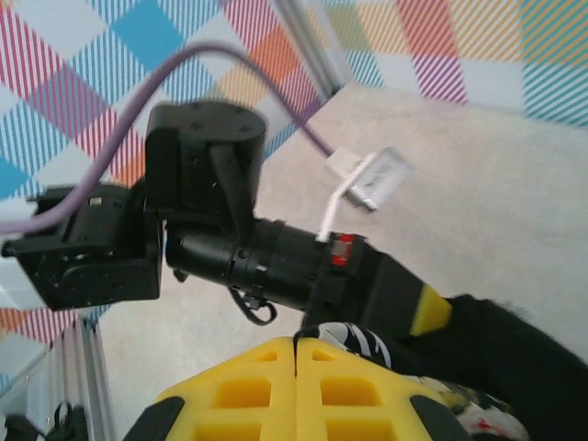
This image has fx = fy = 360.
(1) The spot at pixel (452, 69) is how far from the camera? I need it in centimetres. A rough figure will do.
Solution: 52
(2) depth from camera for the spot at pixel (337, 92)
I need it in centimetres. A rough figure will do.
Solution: 80
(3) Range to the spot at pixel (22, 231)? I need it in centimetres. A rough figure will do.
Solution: 21
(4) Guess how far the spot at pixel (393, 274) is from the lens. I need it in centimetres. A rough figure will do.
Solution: 23
